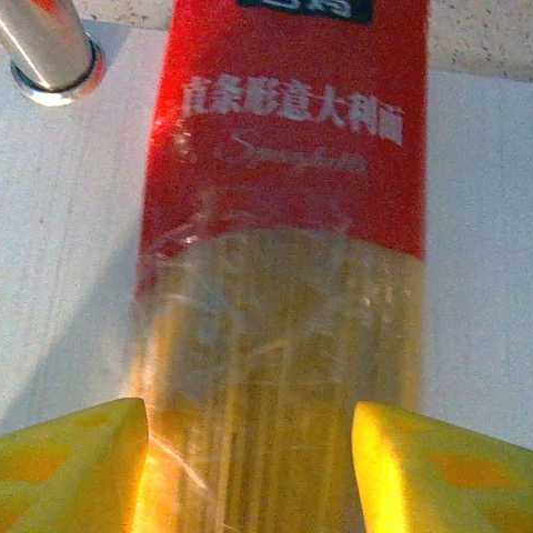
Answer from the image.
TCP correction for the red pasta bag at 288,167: 1.0 centimeters to the right; 4.5 centimeters up
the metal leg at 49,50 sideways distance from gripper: 6.2 centimeters to the left
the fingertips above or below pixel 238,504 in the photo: above
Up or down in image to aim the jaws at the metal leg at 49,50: up
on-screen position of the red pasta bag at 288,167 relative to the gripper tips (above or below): above
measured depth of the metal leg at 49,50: 13.1 centimeters
